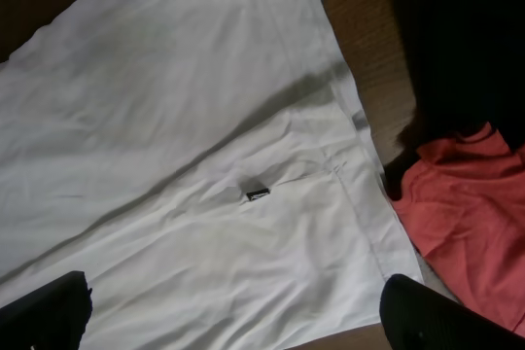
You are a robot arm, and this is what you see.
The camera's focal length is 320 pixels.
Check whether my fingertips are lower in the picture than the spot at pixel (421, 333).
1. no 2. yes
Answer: 1.
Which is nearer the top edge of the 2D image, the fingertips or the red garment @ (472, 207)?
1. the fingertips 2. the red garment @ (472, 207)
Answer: 2.
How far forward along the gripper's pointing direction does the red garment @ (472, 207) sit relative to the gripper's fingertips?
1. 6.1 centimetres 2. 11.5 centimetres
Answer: 2.
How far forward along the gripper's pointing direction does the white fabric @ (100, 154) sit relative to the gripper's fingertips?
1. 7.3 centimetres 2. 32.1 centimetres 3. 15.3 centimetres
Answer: 3.
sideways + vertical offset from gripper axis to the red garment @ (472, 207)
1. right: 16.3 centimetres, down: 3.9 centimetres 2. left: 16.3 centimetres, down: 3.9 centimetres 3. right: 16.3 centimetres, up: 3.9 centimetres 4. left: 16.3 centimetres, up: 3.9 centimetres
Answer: 1.
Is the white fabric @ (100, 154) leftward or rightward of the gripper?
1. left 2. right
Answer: 1.
